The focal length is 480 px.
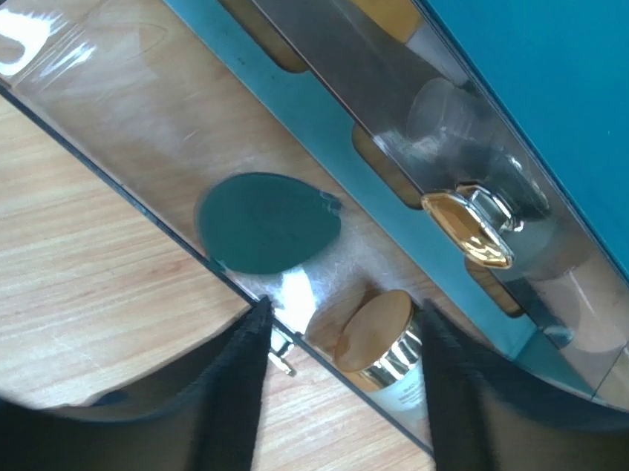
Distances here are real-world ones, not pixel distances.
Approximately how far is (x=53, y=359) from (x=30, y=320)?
0.022 meters

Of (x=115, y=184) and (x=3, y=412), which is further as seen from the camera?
(x=115, y=184)

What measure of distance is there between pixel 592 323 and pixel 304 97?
0.609 feet

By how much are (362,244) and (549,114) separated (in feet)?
0.544

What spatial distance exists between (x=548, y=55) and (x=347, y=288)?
0.598ft

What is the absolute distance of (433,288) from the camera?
31.0 centimetres

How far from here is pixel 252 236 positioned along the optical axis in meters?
0.268

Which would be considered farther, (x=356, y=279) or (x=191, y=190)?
(x=356, y=279)

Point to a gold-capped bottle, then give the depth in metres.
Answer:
(379, 341), 0.244 metres

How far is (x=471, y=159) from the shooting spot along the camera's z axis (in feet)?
0.530

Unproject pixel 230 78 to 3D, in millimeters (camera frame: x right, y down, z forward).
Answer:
(-44, -83, 262)

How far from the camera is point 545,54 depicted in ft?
0.443

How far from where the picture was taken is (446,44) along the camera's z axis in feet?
0.405

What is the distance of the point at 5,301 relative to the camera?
233 millimetres

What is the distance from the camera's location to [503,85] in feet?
0.422

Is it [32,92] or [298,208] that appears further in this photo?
[298,208]

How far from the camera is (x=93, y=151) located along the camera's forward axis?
0.243 meters

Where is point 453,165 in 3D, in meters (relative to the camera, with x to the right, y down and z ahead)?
(0.049, -0.025, 0.167)
